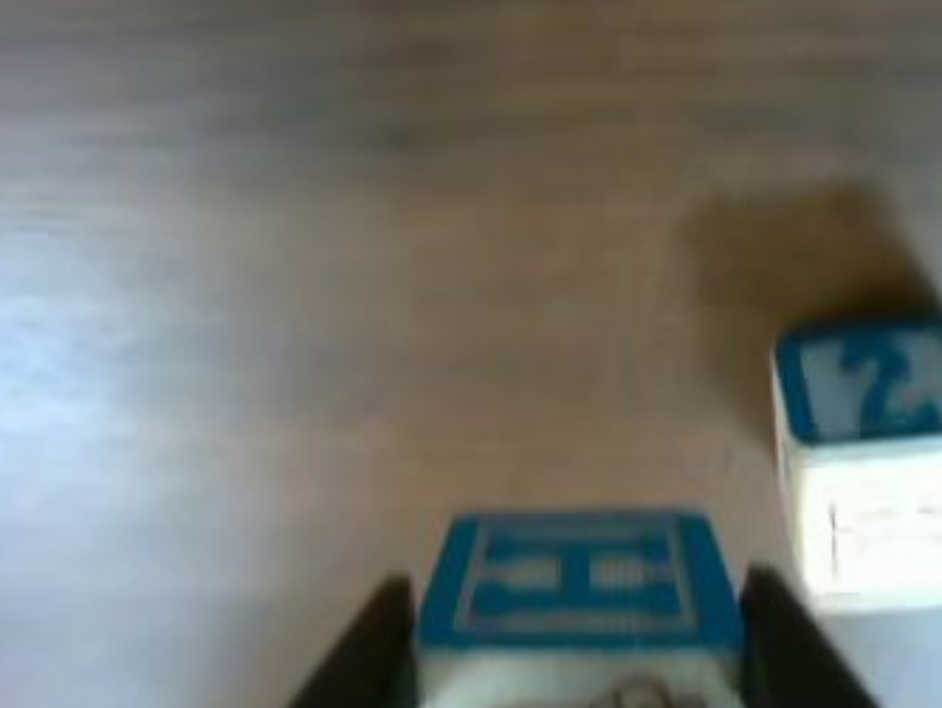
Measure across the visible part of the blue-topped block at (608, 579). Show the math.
Real size ≈ 2.9 cm
Edge pixels: (432, 579), (726, 579)
Size in the image = 726 - 432 = 294 px
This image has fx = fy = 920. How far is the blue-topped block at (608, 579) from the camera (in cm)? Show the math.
Depth = focal length * real size / size in the image = 920 * 2.9 / 294 = 9.1 cm
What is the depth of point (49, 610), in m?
0.196
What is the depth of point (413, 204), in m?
0.142
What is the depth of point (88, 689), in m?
0.210
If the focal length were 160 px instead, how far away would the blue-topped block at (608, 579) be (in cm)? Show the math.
Depth = focal length * real size / size in the image = 160 * 2.9 / 294 = 1.6 cm
